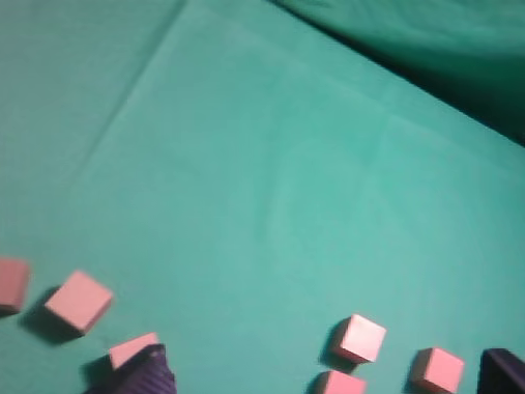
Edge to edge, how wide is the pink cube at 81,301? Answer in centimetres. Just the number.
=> 3.2
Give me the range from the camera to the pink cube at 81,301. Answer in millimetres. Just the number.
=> 349
